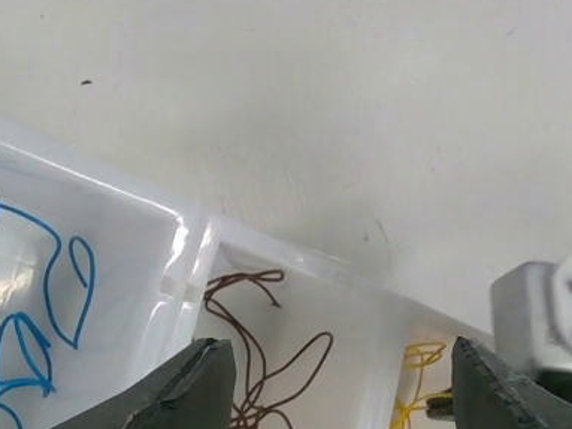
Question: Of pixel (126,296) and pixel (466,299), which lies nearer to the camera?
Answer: Pixel (126,296)

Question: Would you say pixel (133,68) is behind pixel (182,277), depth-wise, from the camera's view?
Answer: Yes

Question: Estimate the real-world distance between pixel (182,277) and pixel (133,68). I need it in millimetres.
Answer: 133mm

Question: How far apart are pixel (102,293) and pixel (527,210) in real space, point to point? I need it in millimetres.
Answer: 389mm

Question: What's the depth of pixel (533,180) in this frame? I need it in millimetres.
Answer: 551mm

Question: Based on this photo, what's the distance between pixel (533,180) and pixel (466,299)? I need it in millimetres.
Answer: 142mm

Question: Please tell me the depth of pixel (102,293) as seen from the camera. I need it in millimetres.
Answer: 287mm

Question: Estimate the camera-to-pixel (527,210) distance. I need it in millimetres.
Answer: 542mm

